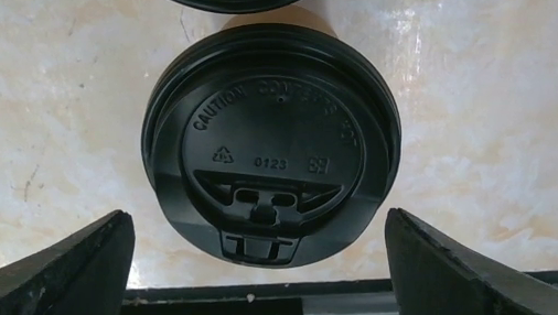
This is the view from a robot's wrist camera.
Input: I need to know: is the spot at pixel (127, 183) over 400 mm from the camera? Answer yes or no.
Output: no
Input: I need to know: is the spot at pixel (163, 90) over 110 mm from the camera? Answer yes or no.
Output: yes
Input: I need to know: is the spot at pixel (304, 120) over 200 mm from the camera? Answer yes or no.
Output: no
Input: I need to know: is the spot at pixel (6, 241) over 100 mm from the camera? Answer yes or no.
Output: yes
Input: I need to know: is the spot at pixel (540, 22) over 300 mm from the camera? Answer yes or no.
Output: no
Input: I need to know: is the spot at pixel (310, 0) over 90 mm from the camera? Answer yes or no.
Output: yes
